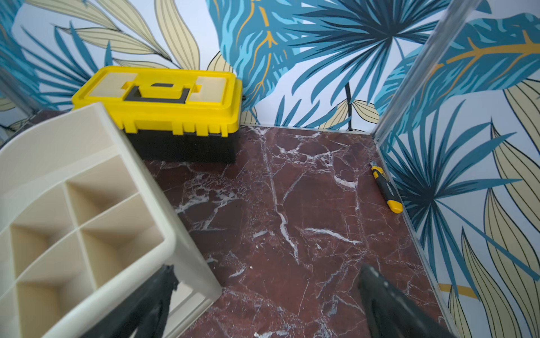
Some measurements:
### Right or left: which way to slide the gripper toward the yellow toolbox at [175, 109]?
I'm going with left.

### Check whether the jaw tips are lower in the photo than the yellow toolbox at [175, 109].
Yes.

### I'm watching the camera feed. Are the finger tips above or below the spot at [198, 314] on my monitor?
The finger tips appear above the spot at [198, 314] in the image.

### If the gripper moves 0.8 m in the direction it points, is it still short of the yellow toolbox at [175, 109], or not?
No.

